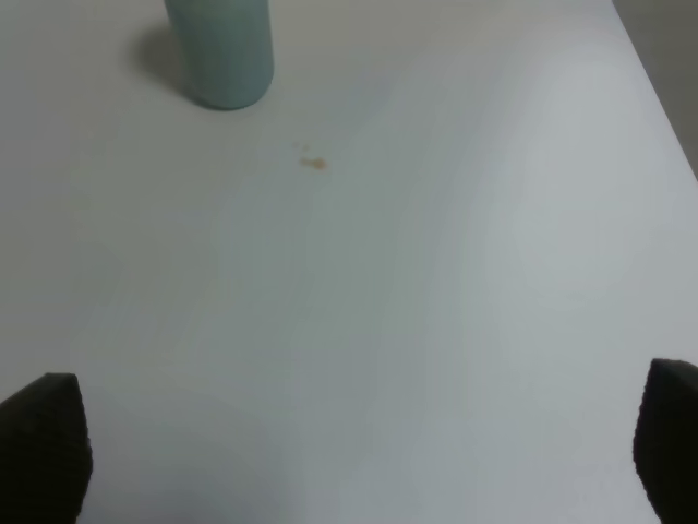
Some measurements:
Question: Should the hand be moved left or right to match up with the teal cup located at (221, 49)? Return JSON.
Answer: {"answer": "left"}

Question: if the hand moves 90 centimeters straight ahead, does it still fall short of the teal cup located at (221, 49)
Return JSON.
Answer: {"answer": false}

